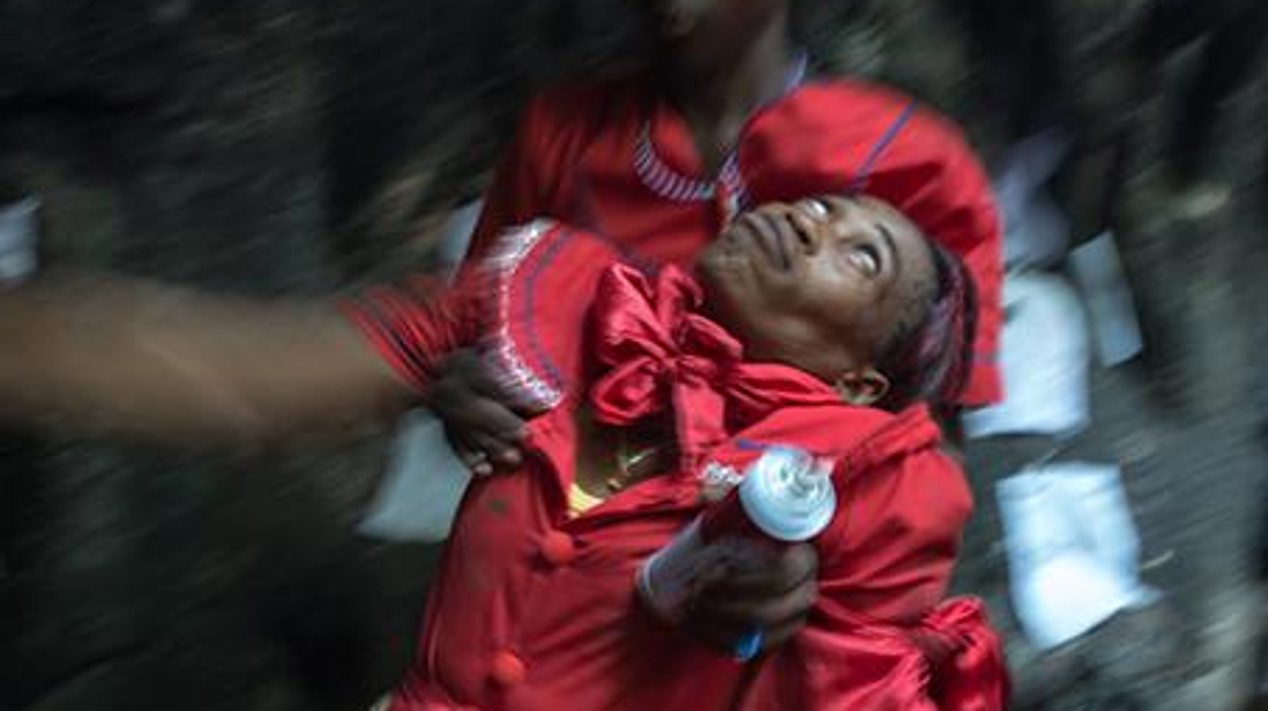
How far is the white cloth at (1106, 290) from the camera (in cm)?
327.3
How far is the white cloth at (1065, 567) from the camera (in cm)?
318.4
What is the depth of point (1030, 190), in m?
3.150
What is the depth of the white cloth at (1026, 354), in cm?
318.4
